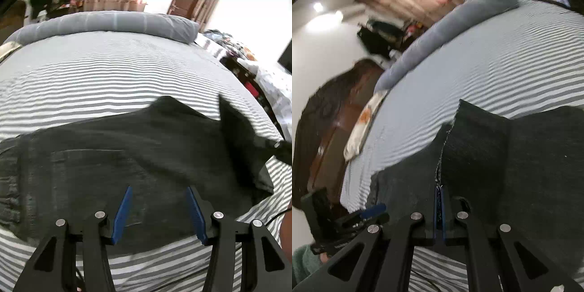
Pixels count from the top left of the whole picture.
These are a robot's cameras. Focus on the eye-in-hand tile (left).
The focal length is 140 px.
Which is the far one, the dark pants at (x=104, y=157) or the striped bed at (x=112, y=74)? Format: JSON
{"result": "striped bed"}

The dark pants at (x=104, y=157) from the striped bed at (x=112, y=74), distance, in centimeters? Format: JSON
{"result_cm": 24.1}

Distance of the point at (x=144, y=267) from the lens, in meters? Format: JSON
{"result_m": 0.131}

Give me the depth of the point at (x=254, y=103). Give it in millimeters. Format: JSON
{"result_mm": 518}

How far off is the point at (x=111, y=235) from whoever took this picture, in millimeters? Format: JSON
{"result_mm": 61}

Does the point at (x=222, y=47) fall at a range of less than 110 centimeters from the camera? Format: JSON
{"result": false}

